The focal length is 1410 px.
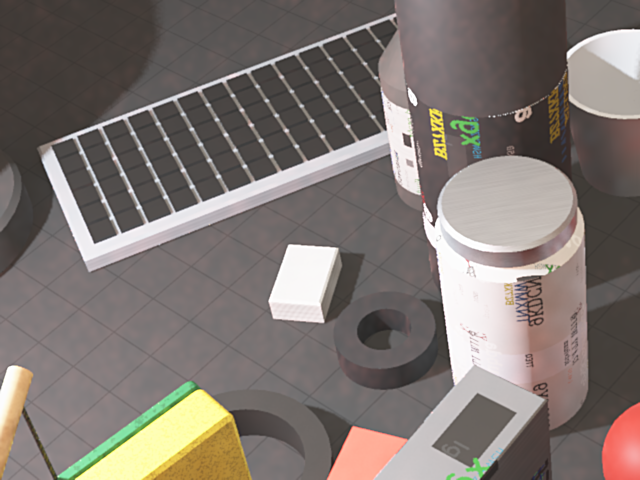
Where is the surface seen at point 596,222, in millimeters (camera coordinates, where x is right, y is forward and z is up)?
(173, 885, 11)

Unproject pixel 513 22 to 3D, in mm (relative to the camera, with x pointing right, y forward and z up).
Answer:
(95, 695, 107)

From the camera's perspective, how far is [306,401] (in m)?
0.82

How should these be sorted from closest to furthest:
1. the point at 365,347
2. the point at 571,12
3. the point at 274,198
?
the point at 365,347
the point at 274,198
the point at 571,12

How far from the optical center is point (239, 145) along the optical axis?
96.5 cm

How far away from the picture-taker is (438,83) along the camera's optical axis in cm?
72.9

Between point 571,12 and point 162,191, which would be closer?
point 162,191

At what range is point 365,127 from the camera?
95.7 centimetres

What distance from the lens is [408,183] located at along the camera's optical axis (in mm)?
905

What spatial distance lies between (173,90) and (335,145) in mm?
161

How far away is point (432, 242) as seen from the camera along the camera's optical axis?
834mm

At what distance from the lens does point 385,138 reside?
3.119ft

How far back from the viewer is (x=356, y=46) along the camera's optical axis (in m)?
1.02

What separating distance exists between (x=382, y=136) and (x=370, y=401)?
216mm

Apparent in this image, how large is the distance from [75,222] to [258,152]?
5.15 inches

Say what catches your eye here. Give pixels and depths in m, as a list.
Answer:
- block [305, 283]: 0.860 m

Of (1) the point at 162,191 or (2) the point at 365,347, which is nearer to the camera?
(2) the point at 365,347

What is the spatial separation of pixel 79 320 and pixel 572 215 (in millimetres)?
349
